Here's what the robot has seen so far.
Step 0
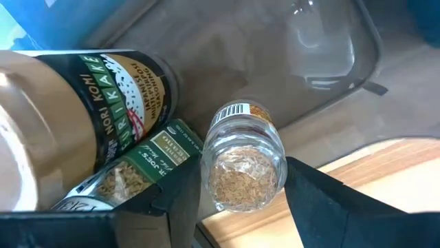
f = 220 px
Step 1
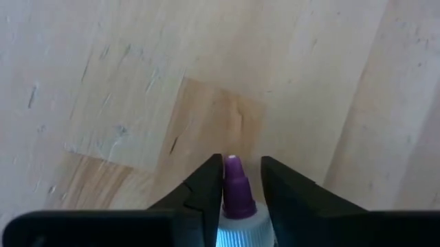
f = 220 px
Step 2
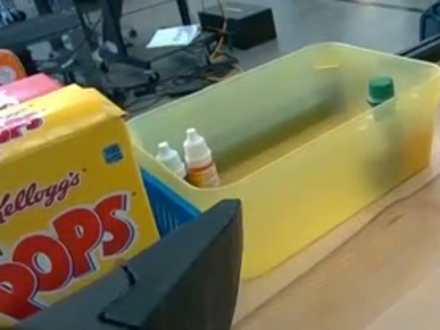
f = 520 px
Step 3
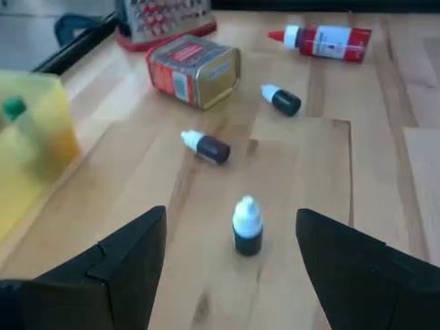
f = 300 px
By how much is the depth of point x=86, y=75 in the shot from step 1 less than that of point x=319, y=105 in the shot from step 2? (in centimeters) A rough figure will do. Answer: 33 centimetres
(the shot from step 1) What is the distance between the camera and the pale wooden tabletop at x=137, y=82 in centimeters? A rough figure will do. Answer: 10 centimetres
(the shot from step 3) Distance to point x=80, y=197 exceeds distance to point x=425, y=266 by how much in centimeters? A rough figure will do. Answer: 17 centimetres
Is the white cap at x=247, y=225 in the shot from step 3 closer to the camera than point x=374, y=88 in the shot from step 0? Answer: Nope
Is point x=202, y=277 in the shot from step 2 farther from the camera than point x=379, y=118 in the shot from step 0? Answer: Nope
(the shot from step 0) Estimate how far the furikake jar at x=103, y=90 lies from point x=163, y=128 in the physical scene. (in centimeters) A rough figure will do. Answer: 5 centimetres
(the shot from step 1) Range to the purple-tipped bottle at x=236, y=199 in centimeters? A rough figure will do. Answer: 9 centimetres
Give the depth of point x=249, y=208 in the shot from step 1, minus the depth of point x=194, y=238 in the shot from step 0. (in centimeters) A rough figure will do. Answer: -10 centimetres
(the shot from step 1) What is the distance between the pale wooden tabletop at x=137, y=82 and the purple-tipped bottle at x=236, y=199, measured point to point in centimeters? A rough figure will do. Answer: 7 centimetres
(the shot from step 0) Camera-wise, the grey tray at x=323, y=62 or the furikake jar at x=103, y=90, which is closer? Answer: The furikake jar
